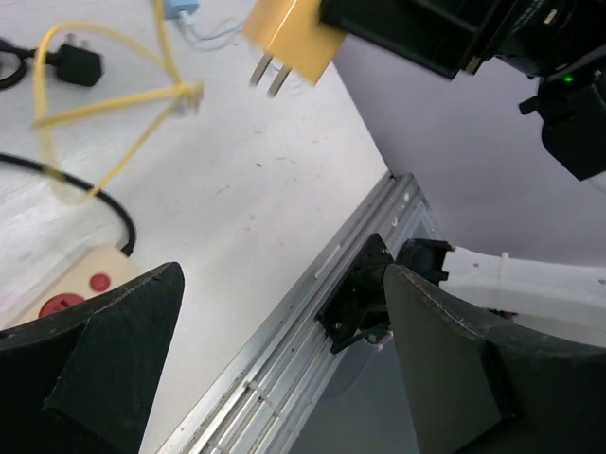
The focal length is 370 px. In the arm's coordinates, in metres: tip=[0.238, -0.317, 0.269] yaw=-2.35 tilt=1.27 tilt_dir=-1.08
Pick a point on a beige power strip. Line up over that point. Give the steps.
Beige power strip: pixel (104, 269)
Spot straight below the gripper: (92, 303)
Error right in the image: about -0.002 m
Error up in the image: about 0.026 m
Image right, in the arm's axes = (cos(yaw), sin(yaw)) = (cos(-2.35), sin(-2.35)) = (-0.703, -0.711)
Image up, in the arm's axes = (-sin(yaw), cos(yaw)) = (0.711, -0.703)
Move = error right * image right + error up * image up = -0.002 * (-0.703, -0.711) + 0.026 * (0.711, -0.703) = (0.020, -0.017) m
Goal = tip + move = (0.238, -0.317) + (0.020, -0.017) = (0.258, -0.334) m
Length of the move = sqrt(0.020^2 + (-0.017)^2) = 0.026 m
Lined up already (within 0.02 m)? 0.026 >= 0.02, so no
